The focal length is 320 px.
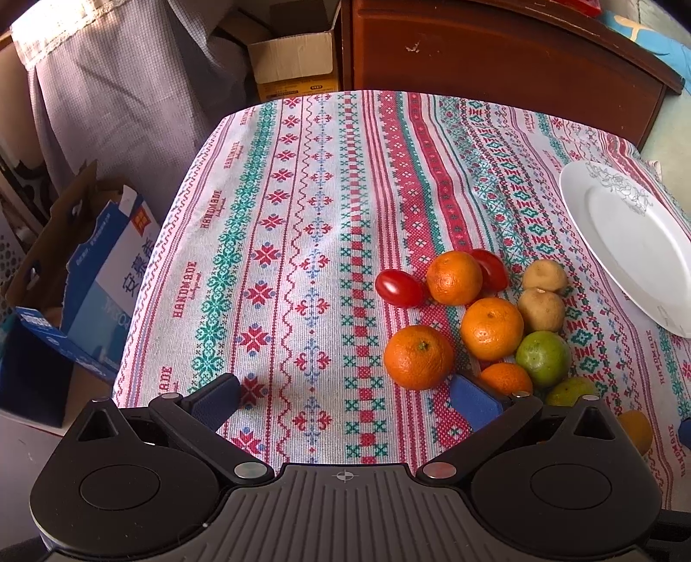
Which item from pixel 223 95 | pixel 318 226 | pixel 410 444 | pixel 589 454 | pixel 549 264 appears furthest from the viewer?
pixel 223 95

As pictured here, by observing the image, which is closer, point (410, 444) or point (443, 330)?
point (410, 444)

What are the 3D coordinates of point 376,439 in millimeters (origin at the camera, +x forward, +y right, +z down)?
(140, 14, 65)

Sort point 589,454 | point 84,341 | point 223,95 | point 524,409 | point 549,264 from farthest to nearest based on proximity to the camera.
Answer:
point 223,95, point 84,341, point 549,264, point 524,409, point 589,454

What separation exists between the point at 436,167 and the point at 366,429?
0.210 metres

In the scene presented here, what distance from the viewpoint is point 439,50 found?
26.1 cm

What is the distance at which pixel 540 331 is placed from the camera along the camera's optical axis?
5.61 inches

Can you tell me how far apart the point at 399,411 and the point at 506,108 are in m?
0.344

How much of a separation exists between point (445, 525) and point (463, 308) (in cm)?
14.5

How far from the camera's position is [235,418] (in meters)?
0.145

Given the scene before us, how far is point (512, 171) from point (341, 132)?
162mm

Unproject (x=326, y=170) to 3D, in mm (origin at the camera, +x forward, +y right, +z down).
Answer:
(247, -16, -104)

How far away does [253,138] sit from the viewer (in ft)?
0.893

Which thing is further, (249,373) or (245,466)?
(249,373)

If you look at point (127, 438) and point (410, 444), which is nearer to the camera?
point (127, 438)

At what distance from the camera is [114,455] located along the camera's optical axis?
0.054m

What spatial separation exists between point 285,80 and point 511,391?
50.4 centimetres

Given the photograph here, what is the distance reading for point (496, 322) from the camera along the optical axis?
144 mm

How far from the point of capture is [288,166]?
0.253m

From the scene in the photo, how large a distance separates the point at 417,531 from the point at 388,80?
0.384m

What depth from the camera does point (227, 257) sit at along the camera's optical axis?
0.647ft

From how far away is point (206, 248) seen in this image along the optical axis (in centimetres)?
20.0

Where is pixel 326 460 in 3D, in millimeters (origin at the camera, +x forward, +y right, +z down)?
(134, -9, 73)
